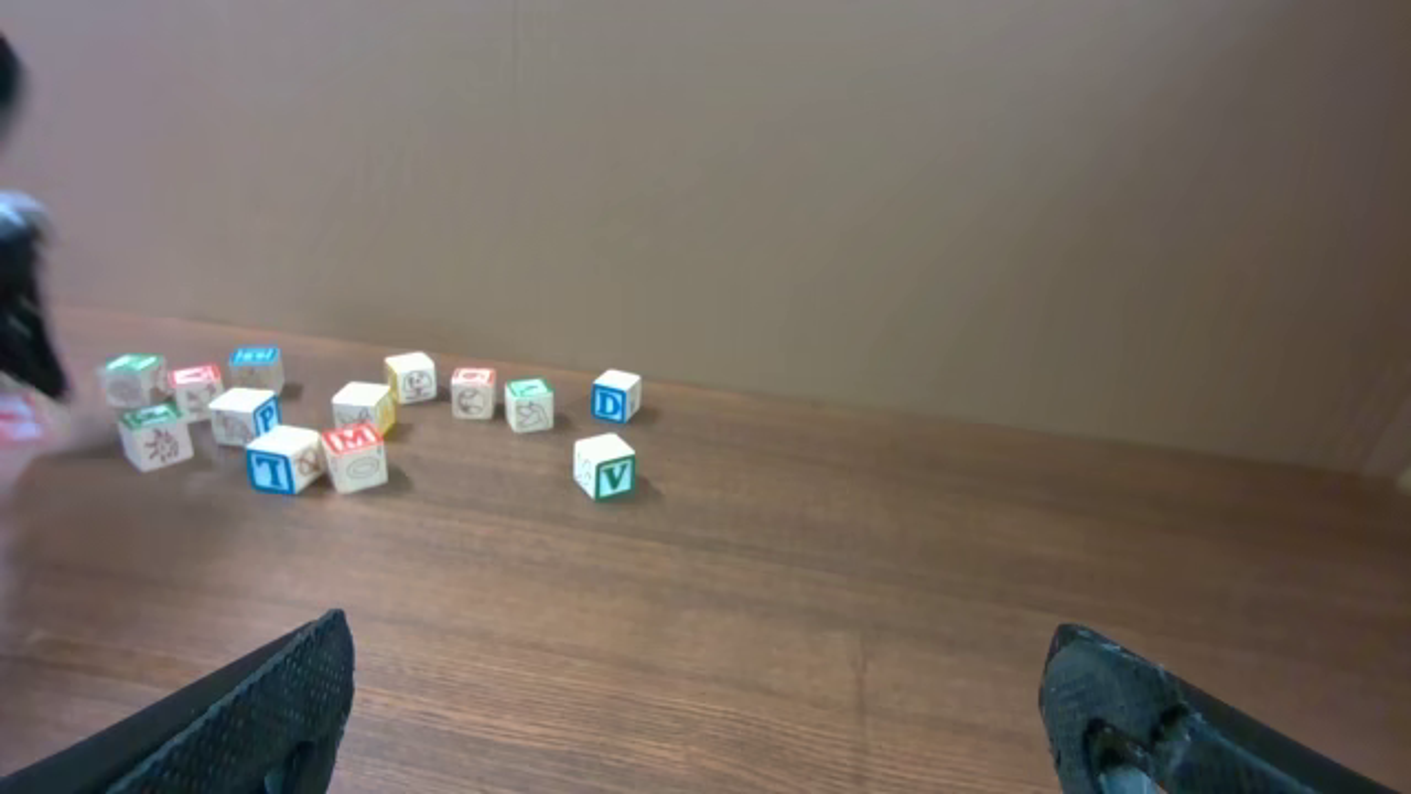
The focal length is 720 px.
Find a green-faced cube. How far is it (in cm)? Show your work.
Position in the image: (155, 431)
Edges: (148, 406), (163, 466)
Span in the image = √((163 − 148)² + (466 − 406)²) = 62 px
Real span ≈ 3.8 cm
Distance = focal length × real span / span in the image = 720 × 3.8 / 62 = 44.1 cm
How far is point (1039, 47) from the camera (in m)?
0.488
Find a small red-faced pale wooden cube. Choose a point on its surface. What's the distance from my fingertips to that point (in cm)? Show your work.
Where the fingertips would meet: pixel (697, 657), depth ≈ 9.5 cm
Small red-faced pale wooden cube: pixel (192, 382), depth ≈ 48.6 cm
Ahead = object depth − fingertip depth = 48.6 − 9.5 = 39.1 cm
Right of the fingertips ≈ -34.7 cm
Down from the fingertips ≈ -4.3 cm
Distance = √(ahead² + right² + down²) = √(39.1² + (-34.7)² + (-4.3)²) = 52.5 cm
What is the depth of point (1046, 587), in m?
0.399
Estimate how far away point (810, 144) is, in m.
0.536
